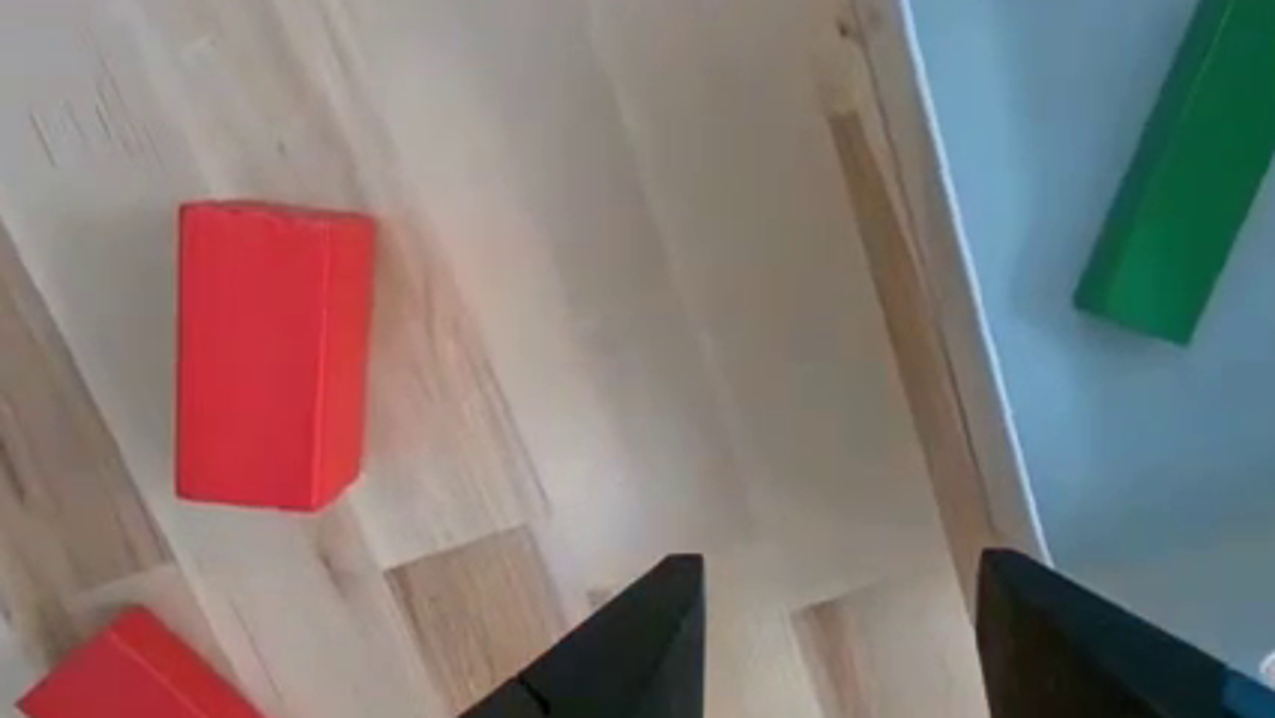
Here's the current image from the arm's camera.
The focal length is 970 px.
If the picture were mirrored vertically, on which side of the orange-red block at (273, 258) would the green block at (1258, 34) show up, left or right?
right
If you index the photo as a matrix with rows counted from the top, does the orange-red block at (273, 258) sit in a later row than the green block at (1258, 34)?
yes
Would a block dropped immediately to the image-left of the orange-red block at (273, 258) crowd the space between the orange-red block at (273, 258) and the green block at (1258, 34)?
no
